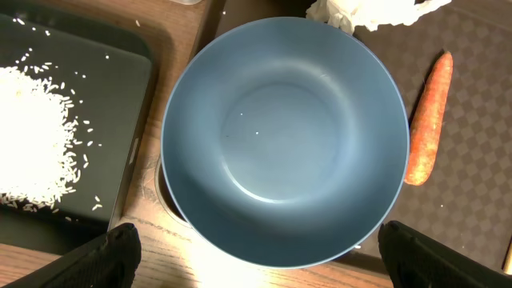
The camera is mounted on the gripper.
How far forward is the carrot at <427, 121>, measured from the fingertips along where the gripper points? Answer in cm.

15.9 centimetres

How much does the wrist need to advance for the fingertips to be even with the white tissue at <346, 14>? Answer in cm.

19.2 centimetres

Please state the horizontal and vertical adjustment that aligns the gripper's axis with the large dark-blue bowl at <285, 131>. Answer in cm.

right: 2.7 centimetres; down: 2.8 centimetres

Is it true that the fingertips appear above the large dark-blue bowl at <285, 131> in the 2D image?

no

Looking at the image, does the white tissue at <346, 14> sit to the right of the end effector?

yes

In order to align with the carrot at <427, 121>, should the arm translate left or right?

right

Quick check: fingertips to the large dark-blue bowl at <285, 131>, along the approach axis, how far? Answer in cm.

16.1 centimetres

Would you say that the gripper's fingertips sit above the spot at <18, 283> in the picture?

yes

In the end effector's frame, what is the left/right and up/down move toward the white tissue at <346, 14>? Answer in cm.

right: 8.0 centimetres; up: 7.5 centimetres

